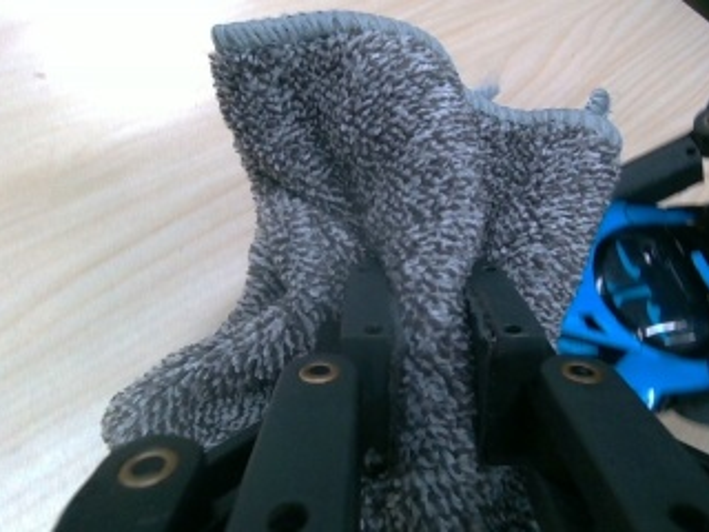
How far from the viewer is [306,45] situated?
9.5 cm

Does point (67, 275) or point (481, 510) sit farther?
point (67, 275)

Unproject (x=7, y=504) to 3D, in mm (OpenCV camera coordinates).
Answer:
(-107, 73, 152)

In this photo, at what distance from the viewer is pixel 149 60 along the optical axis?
0.798 ft

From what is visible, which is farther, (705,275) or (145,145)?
(145,145)

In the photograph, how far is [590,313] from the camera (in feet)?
0.426

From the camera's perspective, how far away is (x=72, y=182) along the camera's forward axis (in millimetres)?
205

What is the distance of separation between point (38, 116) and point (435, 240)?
20.8 cm

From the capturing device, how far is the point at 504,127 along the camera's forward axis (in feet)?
0.327

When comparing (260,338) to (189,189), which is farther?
(189,189)

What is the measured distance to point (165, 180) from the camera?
0.705ft

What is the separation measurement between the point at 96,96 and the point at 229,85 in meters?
0.165

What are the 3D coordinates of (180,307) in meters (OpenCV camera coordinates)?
(-0.068, 0.016, 0.191)

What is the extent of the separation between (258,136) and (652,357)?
0.113 metres

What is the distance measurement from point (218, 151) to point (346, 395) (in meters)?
0.188

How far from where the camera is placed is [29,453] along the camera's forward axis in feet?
0.523

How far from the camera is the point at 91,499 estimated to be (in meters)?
0.052
